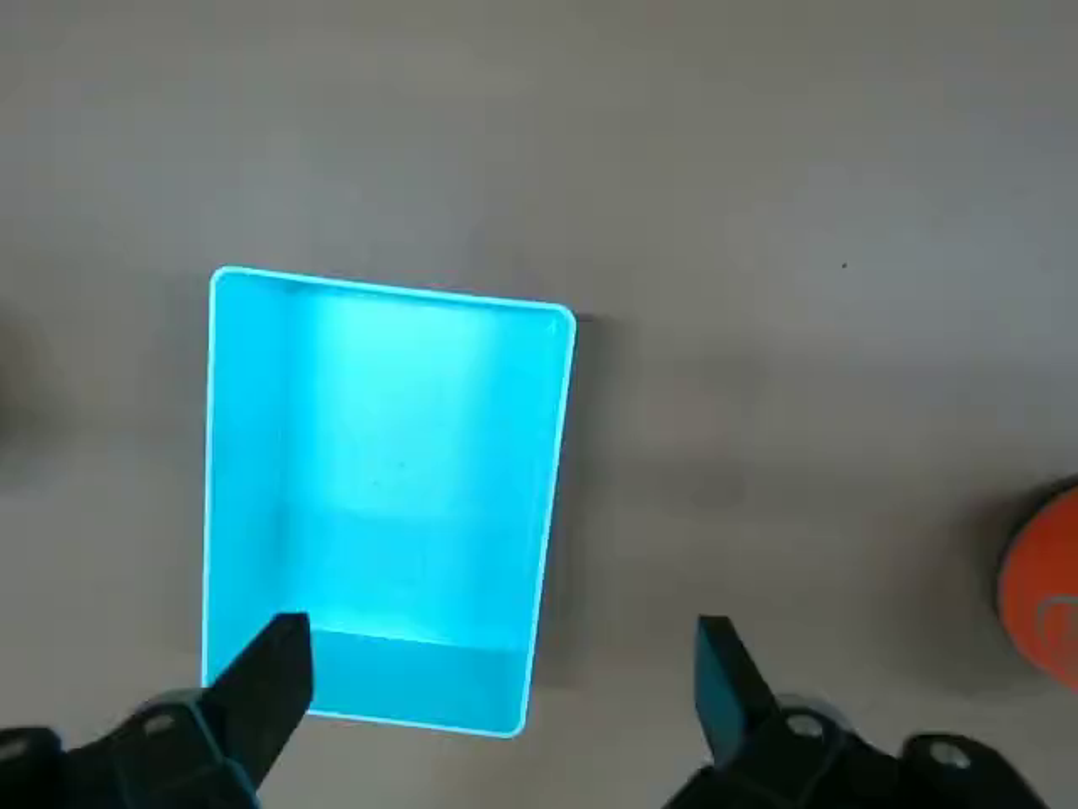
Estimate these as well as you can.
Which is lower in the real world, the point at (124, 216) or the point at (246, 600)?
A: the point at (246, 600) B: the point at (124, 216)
B

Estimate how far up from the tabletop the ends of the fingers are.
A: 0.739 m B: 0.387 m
B

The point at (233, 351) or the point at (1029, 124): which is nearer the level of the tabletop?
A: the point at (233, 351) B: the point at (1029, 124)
B

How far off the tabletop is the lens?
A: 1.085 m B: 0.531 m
B

